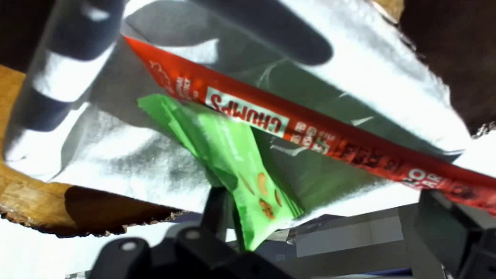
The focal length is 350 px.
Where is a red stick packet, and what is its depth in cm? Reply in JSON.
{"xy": [193, 83], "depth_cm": 15.6}
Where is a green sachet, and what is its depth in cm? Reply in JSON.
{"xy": [217, 137], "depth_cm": 17.1}
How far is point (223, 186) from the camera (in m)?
0.160
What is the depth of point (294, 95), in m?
0.173
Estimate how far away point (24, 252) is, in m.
0.661
